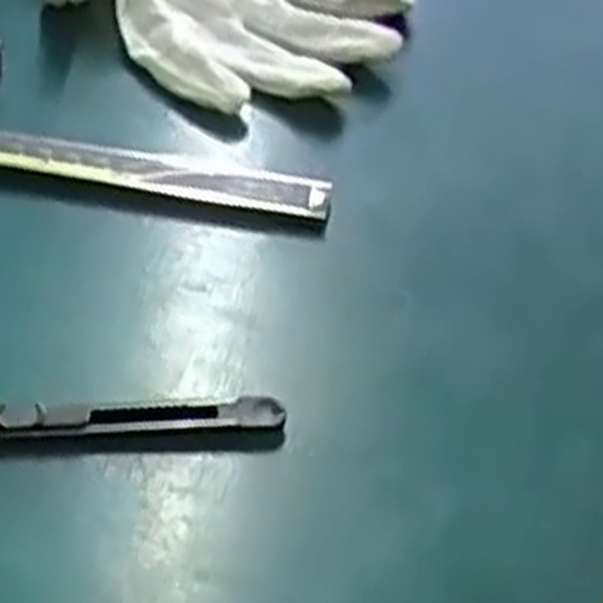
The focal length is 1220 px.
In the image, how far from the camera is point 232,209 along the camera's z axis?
40.3 cm

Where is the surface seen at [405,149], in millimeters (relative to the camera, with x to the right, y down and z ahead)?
(37, -54, 455)

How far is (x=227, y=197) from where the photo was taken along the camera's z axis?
0.404 metres

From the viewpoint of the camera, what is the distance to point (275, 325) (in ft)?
1.232

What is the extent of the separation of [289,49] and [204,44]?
30 millimetres

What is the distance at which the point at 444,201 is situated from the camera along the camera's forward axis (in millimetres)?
426

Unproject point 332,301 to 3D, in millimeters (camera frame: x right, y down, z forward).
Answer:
(9, 0, 382)

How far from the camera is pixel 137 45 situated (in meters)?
0.447

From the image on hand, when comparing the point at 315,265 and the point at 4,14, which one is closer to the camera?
the point at 315,265

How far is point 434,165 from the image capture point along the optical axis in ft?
1.490

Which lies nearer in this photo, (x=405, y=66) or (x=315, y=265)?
(x=315, y=265)

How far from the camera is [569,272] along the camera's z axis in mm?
388

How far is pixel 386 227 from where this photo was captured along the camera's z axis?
414mm

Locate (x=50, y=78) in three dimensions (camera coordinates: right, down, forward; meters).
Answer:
(-0.093, -0.083, 0.458)

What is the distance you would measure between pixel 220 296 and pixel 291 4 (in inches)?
5.35

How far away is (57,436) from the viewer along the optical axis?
0.334 meters

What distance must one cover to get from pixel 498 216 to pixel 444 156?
0.059 metres

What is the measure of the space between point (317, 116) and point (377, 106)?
2.4 centimetres

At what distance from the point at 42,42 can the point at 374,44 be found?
4.95 inches

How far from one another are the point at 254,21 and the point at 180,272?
0.372 ft
